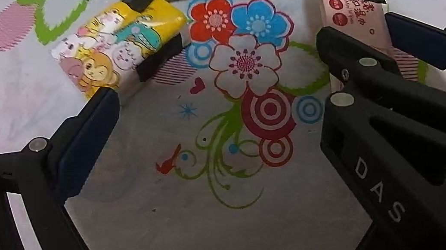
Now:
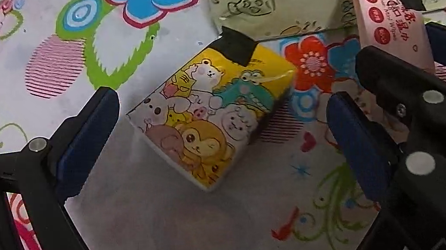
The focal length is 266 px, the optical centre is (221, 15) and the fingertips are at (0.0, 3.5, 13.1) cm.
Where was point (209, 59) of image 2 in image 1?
[117, 9]
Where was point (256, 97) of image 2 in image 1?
[144, 36]
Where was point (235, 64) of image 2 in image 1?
[134, 12]
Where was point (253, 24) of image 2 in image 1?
out of view
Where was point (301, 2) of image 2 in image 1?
out of view
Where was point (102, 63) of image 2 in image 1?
[47, 22]
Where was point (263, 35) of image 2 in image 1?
out of view
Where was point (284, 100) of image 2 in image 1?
[181, 48]
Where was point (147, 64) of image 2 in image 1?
[79, 20]
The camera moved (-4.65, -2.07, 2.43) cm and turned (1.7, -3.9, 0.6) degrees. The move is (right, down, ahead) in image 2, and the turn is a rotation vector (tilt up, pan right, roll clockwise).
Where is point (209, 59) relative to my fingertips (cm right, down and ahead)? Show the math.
Same point in image 1: (117, 9)
Lens distortion: too large to triangulate
Estimated depth: about 13.2 cm
Right of the camera = (x - centre x) * depth / focal length = (209 - 221) * 13.2 / 266 = -0.6 cm
Down from the camera = (y - centre y) * depth / focal length = (59 - 15) * 13.2 / 266 = 2.2 cm
From the fingertips = (right, down, depth) - fingertips = (-0.6, 2.2, 13.2) - (0.0, 3.5, 13.1) = (-0.6, -1.3, 0.1) cm
Between the fingers? maybe
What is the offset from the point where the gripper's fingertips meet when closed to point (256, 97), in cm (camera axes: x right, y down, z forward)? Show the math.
Same point in image 1: (144, 36)
Lens distortion: small
Corrected for the turn = (144, 36) rotated by (-1.7, 3.9, -0.6) degrees = (163, 44)
Parallax in x = 163 - 256 = -93 px
Pixels from centre = 163 - 221 = -58 px
Depth = (focal length * move right - pixels from centre * move ahead) / parallax = (266 * (-4.65) - (-58) * 2.43) / (-93) = (-1236.9 - (-140.94)) / (-93) = -1095.96 / (-93) = 11.8 cm
Right of the camera: about 1.6 cm
Down from the camera: about 3.8 cm
From the fingertips = (right, down, depth) - fingertips = (1.6, 3.8, 11.8) - (0.0, 3.5, 13.1) = (1.6, 0.3, -1.3) cm
Between the fingers? yes
